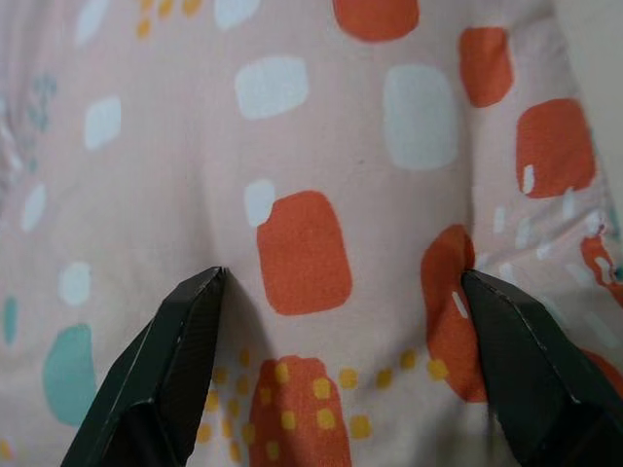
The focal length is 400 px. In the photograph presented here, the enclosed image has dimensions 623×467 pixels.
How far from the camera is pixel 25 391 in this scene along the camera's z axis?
0.381ft

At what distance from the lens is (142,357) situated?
0.238 ft

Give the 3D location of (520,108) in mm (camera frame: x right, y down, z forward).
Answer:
(57, -33, 106)

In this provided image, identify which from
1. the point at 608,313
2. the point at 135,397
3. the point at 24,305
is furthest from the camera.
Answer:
the point at 24,305

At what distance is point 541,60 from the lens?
10.6 centimetres

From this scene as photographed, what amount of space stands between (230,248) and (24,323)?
72 millimetres

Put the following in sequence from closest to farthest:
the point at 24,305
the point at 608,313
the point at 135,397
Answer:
the point at 135,397 → the point at 608,313 → the point at 24,305

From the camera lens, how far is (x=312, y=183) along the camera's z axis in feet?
0.330

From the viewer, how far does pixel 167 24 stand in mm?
119

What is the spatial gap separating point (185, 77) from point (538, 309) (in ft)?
0.357

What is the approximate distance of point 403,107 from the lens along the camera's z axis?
10.1cm

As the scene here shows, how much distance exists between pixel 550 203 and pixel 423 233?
1.35 inches

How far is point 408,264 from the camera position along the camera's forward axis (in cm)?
9.7

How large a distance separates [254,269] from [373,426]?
0.048 metres

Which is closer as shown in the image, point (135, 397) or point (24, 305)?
point (135, 397)

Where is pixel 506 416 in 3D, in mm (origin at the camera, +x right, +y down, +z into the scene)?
(43, 41, 85)

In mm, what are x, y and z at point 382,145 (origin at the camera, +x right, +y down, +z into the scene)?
(18, -21, 99)

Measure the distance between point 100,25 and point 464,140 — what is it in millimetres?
123

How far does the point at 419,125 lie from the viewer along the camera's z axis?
101 millimetres

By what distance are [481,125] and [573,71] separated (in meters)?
0.029

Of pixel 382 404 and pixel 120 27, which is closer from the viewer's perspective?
pixel 382 404

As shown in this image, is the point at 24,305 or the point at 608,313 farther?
the point at 24,305

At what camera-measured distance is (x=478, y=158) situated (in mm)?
104
